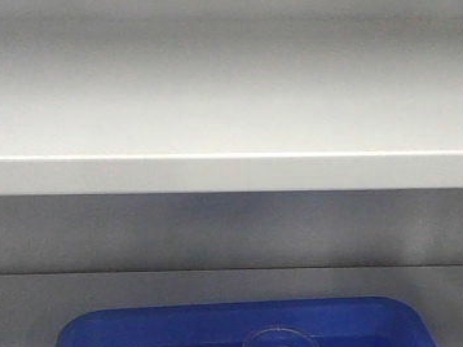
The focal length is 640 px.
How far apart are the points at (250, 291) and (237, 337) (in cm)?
9.3
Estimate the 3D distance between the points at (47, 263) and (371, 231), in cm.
37.4
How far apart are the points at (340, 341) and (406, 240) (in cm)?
18.1
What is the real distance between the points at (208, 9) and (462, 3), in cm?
25.1
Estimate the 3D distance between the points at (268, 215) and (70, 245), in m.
0.226
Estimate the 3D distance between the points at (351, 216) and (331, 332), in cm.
16.0
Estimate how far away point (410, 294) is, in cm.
68.6
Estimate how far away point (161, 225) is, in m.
0.717
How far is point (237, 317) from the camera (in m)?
0.603
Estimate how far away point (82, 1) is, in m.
0.612
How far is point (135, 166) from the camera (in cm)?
29.3
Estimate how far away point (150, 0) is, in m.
0.613
